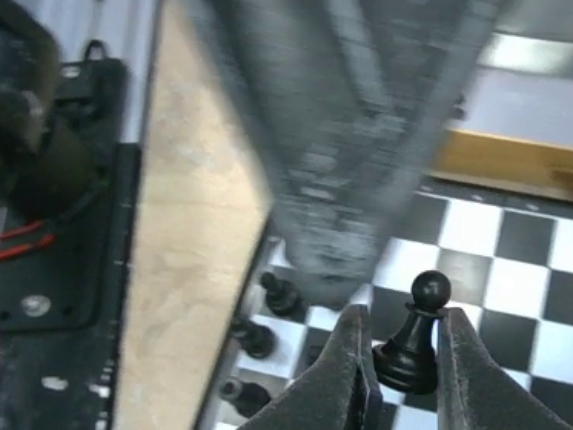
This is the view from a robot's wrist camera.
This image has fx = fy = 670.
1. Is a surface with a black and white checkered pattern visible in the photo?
Yes, it is visible.
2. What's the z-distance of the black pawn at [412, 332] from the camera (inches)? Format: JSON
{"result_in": 4.8}
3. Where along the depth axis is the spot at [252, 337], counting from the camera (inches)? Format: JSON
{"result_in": 14.9}
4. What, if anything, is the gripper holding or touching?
The gripper is holding a black chess piece with a round top.
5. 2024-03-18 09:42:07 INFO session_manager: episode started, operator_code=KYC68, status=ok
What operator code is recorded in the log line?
KYC68
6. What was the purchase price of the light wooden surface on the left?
The photo cannot tell.
